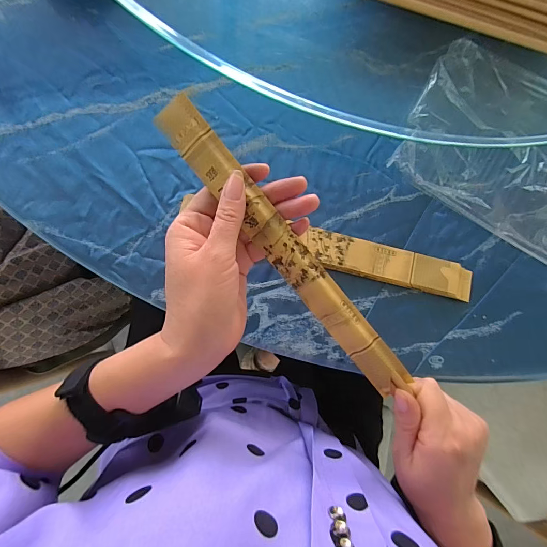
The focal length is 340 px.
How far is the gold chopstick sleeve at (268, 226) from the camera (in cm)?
24.6
